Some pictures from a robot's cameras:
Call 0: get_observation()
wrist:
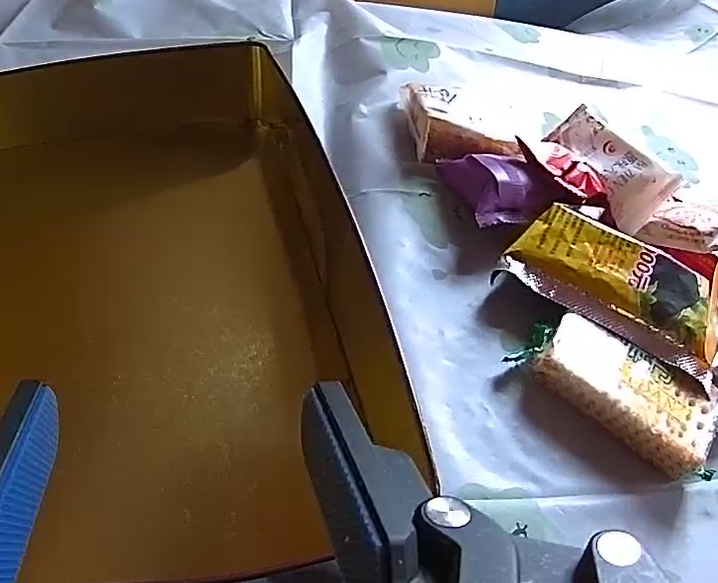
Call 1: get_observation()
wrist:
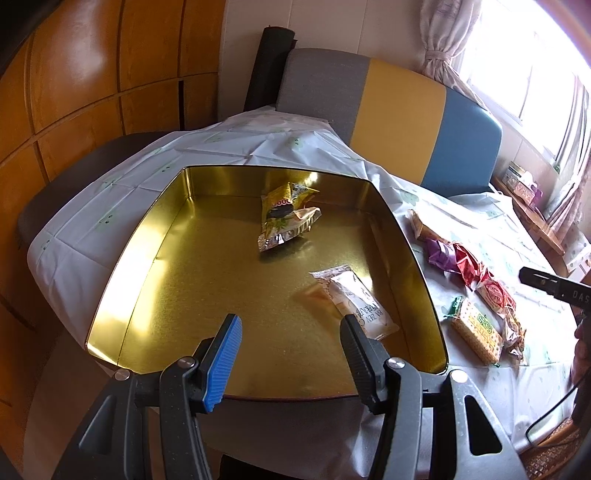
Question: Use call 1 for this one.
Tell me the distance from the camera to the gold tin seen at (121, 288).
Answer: 163 millimetres

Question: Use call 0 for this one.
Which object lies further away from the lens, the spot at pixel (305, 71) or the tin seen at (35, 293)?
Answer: the spot at pixel (305, 71)

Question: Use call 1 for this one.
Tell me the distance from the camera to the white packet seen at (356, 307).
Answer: 186 millimetres

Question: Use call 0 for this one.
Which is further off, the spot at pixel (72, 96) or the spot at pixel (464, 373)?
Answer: the spot at pixel (72, 96)

